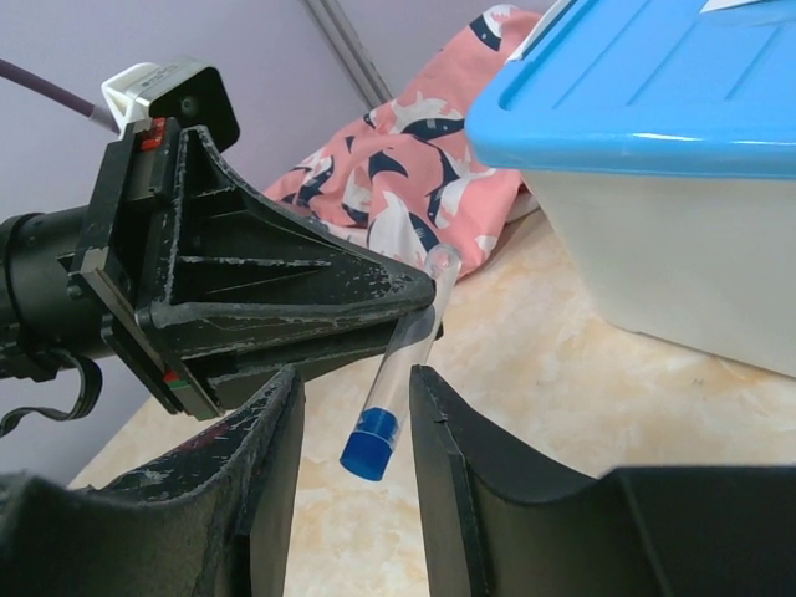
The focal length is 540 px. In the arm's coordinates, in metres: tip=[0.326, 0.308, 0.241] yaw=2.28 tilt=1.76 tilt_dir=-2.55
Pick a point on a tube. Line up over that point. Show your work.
Tube: at (383, 416)
Spot straight below the gripper: (381, 402)
Offset right in the image ≈ 0.000 m
Offset up in the image ≈ -0.005 m
Image right, in the arm's axes = (cos(yaw), sin(yaw)) = (cos(2.28), sin(2.28)) = (-0.651, 0.759)
Image up, in the arm's axes = (-sin(yaw), cos(yaw)) = (-0.759, -0.651)
Move = offset right · image right + offset up · image up = 0.000 · (-0.651, 0.759) + (-0.005) · (-0.759, -0.651) = (0.004, 0.003) m
Target = tip + move = (0.326, 0.308) + (0.004, 0.003) = (0.330, 0.311) m
Length of the move = √(0.004² + 0.003²) = 0.005 m
Lined up before moving (within 0.02 m)? 0.005 < 0.02, so yes
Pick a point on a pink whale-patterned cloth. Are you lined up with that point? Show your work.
Pink whale-patterned cloth: at (394, 185)
Spot straight below the gripper: (381, 402)
Offset right in the image ≈ -0.038 m, ignoring height (the point only appears right of the landing spot because of the viewpoint)
Offset up in the image ≈ 0.386 m
Image right, in the arm's axes = (cos(yaw), sin(yaw)) = (cos(2.28), sin(2.28)) = (-0.651, 0.759)
Image up, in the arm's axes = (-sin(yaw), cos(yaw)) = (-0.759, -0.651)
Move = offset right · image right + offset up · image up = -0.038 · (-0.651, 0.759) + 0.386 · (-0.759, -0.651) = (-0.268, -0.280) m
Target = tip + move = (0.326, 0.308) + (-0.268, -0.280) = (0.058, 0.028) m
Length of the move = √((-0.268)² + (-0.280)²) = 0.388 m
Lined up (within 0.02 m)? 0.388 ≥ 0.02, so no
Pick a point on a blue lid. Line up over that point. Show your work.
Blue lid: at (749, 92)
Spot straight below the gripper: (381, 402)
Offset right in the image ≈ 0.152 m
Offset up in the image ≈ 0.104 m
Image right, in the arm's axes = (cos(yaw), sin(yaw)) = (cos(2.28), sin(2.28)) = (-0.651, 0.759)
Image up, in the arm's axes = (-sin(yaw), cos(yaw)) = (-0.759, -0.651)
Move = offset right · image right + offset up · image up = 0.152 · (-0.651, 0.759) + 0.104 · (-0.759, -0.651) = (-0.178, 0.048) m
Target = tip + move = (0.326, 0.308) + (-0.178, 0.048) = (0.148, 0.356) m
Length of the move = √((-0.178)² + 0.048²) = 0.184 m
Lined up before moving (within 0.02 m)? 0.184 ≥ 0.02, so no
